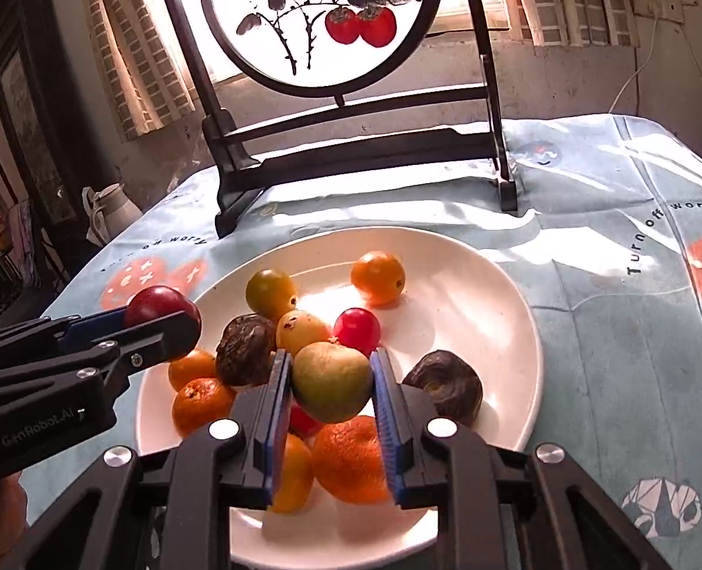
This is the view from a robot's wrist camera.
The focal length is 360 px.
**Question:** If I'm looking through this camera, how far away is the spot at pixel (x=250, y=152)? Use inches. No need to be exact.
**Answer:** About 44in

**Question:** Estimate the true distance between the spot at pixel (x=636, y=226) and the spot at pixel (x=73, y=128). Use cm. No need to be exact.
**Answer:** About 176cm

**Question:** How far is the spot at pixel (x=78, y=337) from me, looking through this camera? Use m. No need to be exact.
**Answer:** About 0.14m

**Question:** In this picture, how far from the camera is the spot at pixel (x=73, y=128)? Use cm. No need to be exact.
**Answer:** About 109cm

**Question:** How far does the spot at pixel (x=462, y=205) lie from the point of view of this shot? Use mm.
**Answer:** About 345mm

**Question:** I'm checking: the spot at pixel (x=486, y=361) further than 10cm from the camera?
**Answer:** Yes

